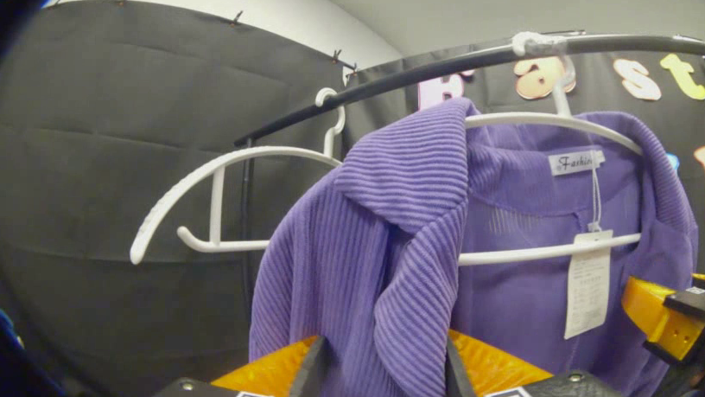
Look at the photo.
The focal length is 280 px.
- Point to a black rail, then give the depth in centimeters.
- column 423, row 69, 23.2 cm
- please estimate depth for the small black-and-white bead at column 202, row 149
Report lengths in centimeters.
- can't see any small black-and-white bead
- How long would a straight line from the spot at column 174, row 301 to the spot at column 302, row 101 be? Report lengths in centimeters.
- 106.3 cm
